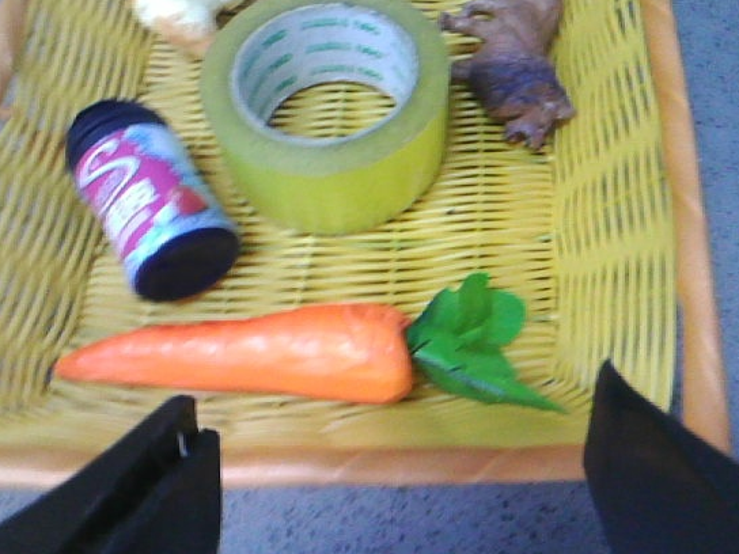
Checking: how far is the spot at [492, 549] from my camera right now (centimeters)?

26.4 cm

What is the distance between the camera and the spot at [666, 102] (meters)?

0.270 m

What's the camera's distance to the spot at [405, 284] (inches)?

12.0 in

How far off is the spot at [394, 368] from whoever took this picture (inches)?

9.7 in

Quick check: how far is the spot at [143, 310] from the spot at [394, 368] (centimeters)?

12.1 cm

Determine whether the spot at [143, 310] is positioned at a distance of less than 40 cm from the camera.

yes

